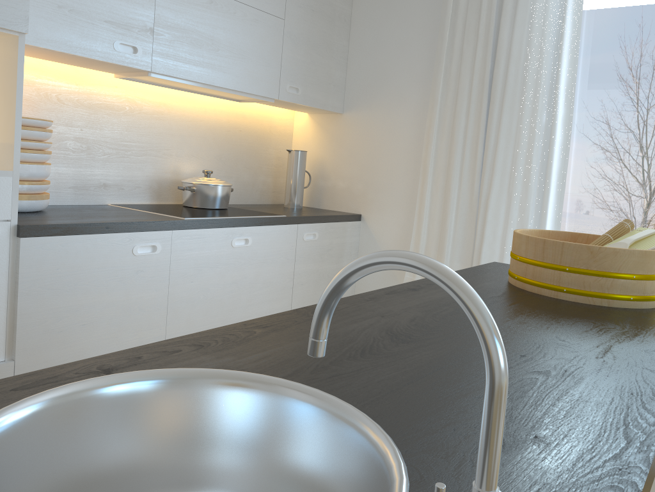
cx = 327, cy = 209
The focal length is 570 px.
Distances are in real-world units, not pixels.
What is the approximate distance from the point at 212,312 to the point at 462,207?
137 centimetres

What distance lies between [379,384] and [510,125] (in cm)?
233

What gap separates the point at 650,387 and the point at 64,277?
178cm

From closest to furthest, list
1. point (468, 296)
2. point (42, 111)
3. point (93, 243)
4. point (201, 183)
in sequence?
point (468, 296)
point (93, 243)
point (42, 111)
point (201, 183)

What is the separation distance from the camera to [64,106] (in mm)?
2481

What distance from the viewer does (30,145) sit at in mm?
2106

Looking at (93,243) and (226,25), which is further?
(226,25)

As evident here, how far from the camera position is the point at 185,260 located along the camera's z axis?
2.37 m

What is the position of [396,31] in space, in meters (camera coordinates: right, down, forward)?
(0.40, -1.03, 3.26)

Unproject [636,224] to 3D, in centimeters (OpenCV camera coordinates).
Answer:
(143, 7, 263)

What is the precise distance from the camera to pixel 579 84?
2.77 m

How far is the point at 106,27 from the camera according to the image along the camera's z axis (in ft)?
7.16

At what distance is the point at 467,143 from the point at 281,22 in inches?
45.6

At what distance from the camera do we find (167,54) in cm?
242

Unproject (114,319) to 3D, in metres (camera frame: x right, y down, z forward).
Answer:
(-0.80, 0.41, 2.12)

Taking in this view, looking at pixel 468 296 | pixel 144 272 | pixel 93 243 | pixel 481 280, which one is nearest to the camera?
pixel 468 296

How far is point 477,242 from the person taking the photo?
2.86 metres

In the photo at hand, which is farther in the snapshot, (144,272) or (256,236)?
(256,236)

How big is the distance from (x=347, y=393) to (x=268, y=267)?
84.2 inches

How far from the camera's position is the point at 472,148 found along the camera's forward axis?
9.61 ft

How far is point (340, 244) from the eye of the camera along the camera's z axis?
3.28 metres

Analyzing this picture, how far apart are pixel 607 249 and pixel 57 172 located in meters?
2.20

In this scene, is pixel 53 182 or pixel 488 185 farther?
pixel 488 185
